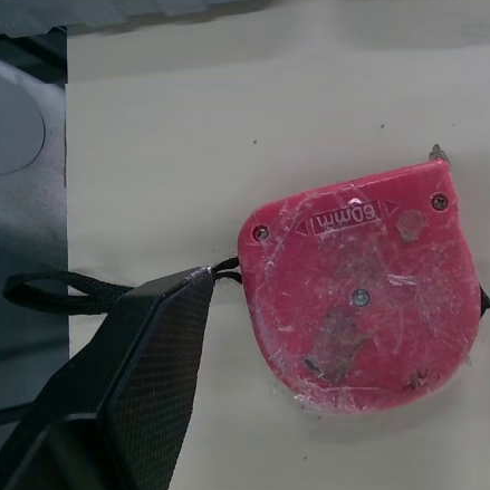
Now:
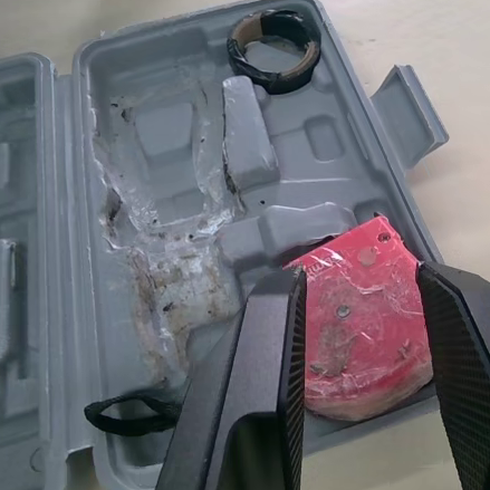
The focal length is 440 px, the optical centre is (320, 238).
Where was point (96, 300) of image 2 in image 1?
out of view
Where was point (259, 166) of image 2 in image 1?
out of view
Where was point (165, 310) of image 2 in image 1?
out of view
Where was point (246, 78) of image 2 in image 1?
out of view
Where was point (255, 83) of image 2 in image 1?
out of view
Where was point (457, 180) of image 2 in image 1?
out of view
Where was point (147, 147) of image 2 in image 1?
out of view
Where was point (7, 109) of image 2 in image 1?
out of view
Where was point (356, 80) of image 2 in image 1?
out of view
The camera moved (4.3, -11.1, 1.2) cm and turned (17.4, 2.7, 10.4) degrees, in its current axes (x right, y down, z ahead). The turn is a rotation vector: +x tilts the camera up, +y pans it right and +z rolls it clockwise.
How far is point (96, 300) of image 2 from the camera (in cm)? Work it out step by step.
Same point in image 1: out of view, so can't triangulate
Depth by eye ≈ 15.7 cm
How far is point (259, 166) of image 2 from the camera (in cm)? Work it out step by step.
Same point in image 1: out of view, so can't triangulate
Depth by eye ≈ 18.3 cm
